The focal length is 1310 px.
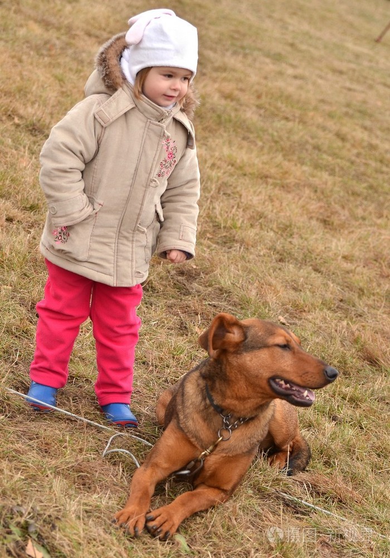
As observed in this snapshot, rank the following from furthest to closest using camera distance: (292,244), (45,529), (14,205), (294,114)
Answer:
(294,114) > (292,244) > (14,205) > (45,529)

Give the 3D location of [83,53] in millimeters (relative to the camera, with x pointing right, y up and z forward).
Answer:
(-1880, 3794, 22031)

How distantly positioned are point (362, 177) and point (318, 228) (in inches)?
224

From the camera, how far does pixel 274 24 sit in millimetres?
40375

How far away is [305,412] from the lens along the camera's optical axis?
9773 millimetres

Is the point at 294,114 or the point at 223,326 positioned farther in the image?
the point at 294,114

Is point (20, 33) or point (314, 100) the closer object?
point (20, 33)

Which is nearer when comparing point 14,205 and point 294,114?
point 14,205

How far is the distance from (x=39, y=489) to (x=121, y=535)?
448mm

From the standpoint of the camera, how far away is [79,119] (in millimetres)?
6992

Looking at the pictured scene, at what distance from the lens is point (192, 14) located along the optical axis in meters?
33.7

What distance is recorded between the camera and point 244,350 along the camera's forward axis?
699 centimetres

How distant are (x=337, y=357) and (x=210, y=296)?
4.64 feet

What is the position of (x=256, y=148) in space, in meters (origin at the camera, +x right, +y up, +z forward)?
(0.96, 2.04, 20.53)

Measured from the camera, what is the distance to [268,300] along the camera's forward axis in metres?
12.5

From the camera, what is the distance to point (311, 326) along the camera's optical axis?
12.3 metres

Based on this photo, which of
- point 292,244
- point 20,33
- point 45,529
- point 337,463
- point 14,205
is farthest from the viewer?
point 20,33

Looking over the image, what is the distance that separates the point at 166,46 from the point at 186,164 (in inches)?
51.4

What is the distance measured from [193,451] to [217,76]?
18949 millimetres

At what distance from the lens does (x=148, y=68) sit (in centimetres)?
705

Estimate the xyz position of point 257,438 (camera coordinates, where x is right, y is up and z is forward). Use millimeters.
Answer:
(351, -893, 7324)

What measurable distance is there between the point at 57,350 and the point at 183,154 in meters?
1.41

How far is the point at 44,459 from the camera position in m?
6.80
